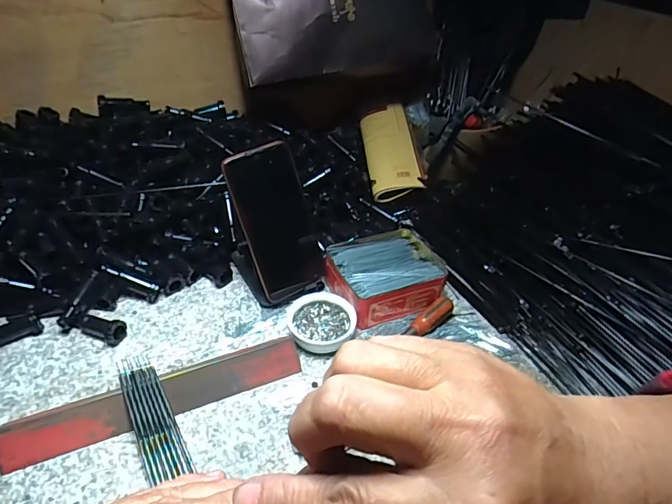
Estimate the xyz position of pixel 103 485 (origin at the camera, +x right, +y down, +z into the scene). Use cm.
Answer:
(-18.8, 18.9, 37.4)

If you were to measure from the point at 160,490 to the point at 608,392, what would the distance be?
44.5 centimetres

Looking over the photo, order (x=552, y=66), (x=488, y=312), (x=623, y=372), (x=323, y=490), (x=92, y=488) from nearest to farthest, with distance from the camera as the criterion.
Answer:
(x=323, y=490)
(x=92, y=488)
(x=623, y=372)
(x=488, y=312)
(x=552, y=66)

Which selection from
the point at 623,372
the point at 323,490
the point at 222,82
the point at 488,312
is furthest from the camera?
the point at 222,82

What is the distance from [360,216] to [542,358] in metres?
0.305

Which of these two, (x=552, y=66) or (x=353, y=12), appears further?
(x=552, y=66)

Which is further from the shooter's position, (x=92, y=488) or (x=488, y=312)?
(x=488, y=312)

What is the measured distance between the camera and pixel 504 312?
0.550m

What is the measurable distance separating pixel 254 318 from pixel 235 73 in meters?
0.400

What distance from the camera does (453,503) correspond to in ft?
0.428

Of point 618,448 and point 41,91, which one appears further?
point 41,91

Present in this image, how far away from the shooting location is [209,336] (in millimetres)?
504

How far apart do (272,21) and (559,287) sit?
48.6cm

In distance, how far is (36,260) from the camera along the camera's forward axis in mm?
513

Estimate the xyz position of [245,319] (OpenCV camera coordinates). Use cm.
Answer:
(-10.3, 7.7, 52.6)

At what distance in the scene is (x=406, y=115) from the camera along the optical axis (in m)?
0.801

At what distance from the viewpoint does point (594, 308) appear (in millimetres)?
512

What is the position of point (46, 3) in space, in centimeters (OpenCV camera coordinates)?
(-35.3, -30.4, 56.6)

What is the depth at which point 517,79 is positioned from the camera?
0.896 meters

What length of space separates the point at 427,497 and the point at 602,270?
489mm

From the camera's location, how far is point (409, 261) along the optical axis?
1.877 ft

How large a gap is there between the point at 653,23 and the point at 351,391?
80.8 centimetres

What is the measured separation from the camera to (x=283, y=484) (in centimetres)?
15.4
